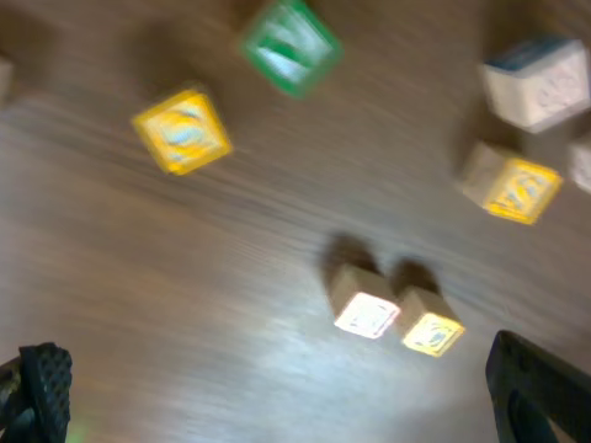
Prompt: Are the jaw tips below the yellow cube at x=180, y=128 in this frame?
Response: Yep.

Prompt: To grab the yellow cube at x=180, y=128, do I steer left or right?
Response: left

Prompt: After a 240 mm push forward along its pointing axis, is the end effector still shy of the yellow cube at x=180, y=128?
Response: Nope.

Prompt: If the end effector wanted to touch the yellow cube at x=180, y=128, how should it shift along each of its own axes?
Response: 39 mm left; 30 mm up; 113 mm forward.

